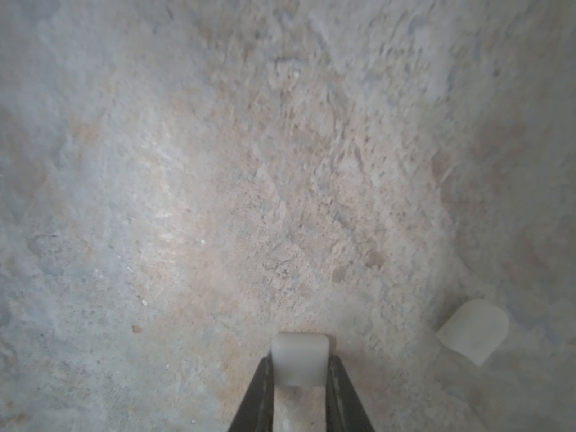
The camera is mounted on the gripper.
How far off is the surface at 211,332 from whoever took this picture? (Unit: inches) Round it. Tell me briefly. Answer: In camera coordinates, the surface at 211,332 has a depth of 4 inches.
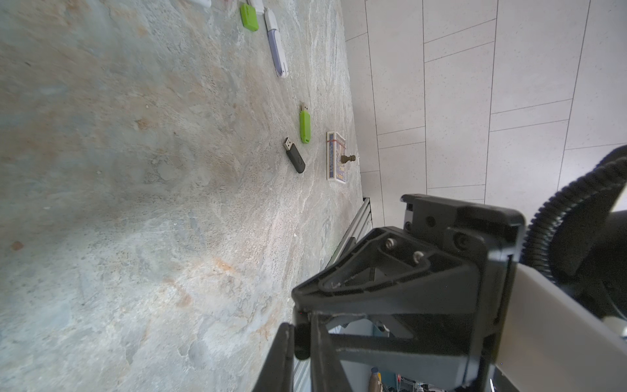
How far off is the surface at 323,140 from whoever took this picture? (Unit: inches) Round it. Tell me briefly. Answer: In camera coordinates, the surface at 323,140 has a depth of 16 inches.
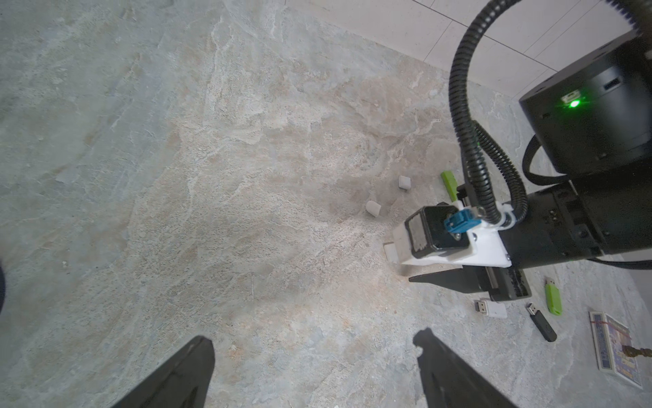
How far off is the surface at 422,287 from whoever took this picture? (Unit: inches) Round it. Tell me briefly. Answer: In camera coordinates, the surface at 422,287 has a depth of 11 inches.
